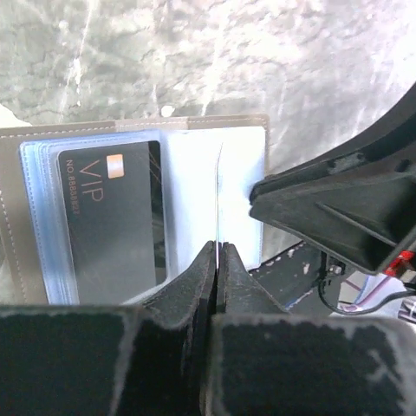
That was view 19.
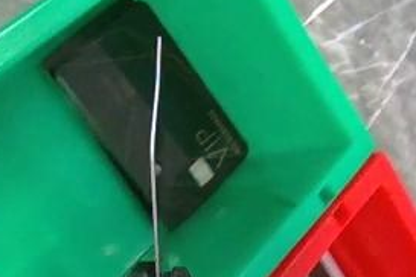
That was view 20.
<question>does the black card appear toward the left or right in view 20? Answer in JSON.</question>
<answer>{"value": "left"}</answer>
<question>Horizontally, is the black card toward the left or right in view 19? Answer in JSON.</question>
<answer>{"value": "left"}</answer>
